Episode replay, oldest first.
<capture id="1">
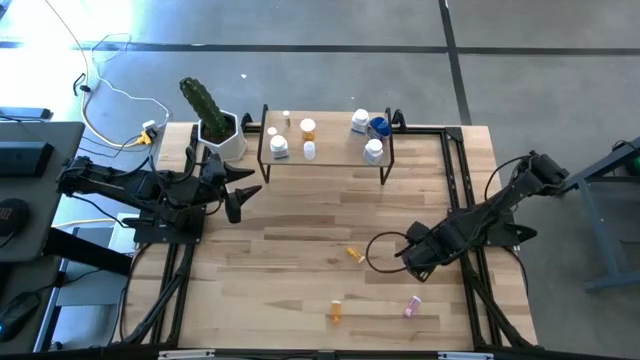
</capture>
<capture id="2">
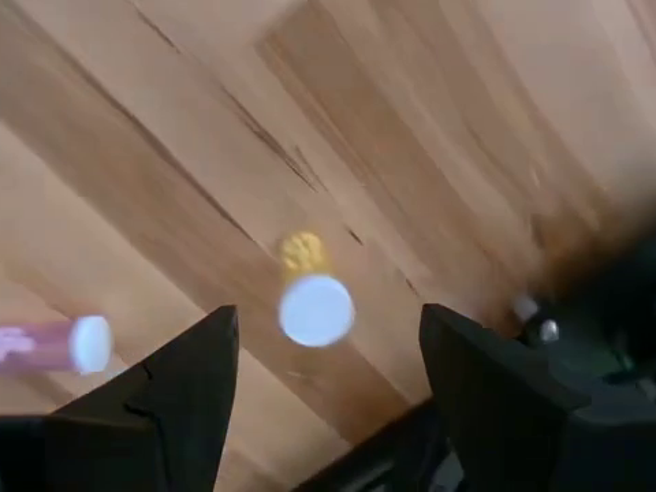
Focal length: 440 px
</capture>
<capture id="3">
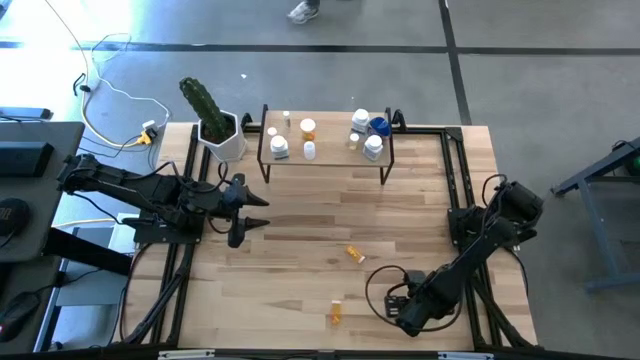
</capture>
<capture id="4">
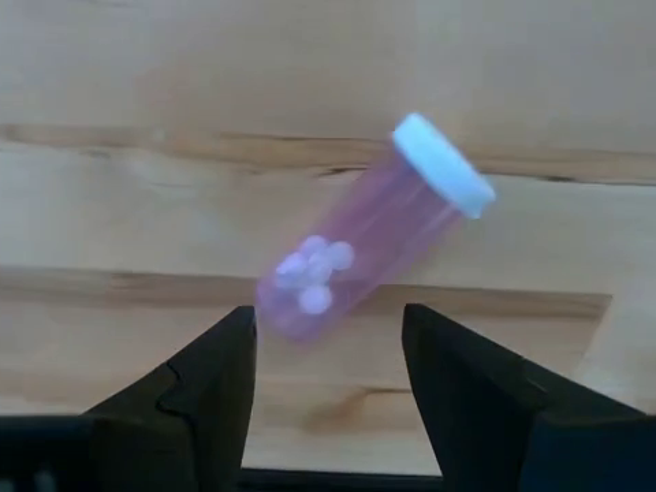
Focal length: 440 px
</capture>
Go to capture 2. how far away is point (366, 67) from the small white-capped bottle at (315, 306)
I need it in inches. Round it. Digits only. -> 4
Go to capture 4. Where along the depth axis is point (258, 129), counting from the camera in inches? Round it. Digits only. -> 4
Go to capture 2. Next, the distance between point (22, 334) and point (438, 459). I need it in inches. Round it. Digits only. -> 9
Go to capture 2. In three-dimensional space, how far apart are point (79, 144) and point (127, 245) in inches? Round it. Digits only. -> 2
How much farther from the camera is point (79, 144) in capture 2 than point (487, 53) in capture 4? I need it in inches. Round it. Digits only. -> 3
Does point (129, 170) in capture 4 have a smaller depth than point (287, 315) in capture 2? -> Yes.
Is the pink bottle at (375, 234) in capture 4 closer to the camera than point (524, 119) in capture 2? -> Yes.
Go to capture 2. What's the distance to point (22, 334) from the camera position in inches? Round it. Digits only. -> 8
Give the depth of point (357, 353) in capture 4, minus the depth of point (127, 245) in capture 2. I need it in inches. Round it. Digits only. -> -2
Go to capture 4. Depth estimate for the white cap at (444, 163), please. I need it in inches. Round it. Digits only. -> 4
